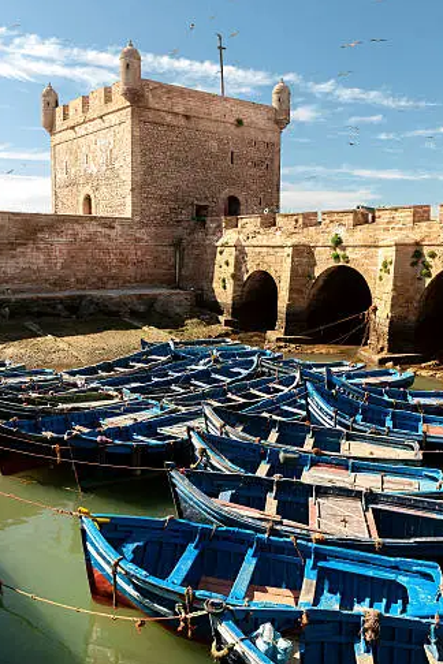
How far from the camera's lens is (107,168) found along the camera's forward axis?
27872 mm

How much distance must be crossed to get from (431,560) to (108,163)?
80.6 feet

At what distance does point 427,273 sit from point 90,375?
34.1 ft

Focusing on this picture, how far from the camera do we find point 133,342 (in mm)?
20701

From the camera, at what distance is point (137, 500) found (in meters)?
9.72

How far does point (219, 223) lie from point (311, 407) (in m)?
15.6

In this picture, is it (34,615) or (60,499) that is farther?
(60,499)

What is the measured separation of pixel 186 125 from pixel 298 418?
19.8 metres

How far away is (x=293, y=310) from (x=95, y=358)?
7.59 metres

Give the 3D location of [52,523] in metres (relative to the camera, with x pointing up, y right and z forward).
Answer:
(-2.79, -2.45, 8.88)

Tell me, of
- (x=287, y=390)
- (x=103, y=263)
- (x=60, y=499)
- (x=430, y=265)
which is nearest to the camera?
(x=60, y=499)

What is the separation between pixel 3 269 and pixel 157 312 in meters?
6.16

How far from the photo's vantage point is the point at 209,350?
16610 mm

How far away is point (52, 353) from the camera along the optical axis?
19000 mm

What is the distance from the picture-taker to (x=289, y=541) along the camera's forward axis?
259 inches

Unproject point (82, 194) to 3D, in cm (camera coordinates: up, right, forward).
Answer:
(688, -693, 2994)

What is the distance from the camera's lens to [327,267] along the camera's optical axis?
2131 cm

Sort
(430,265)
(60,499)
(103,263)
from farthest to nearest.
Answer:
(103,263) → (430,265) → (60,499)

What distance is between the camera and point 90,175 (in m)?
29.2

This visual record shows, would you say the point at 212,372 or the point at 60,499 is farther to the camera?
the point at 212,372

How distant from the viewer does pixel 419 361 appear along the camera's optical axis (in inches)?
729

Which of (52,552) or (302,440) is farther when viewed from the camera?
(302,440)

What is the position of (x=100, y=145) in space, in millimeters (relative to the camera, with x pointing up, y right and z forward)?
(8818, -5703, 28164)
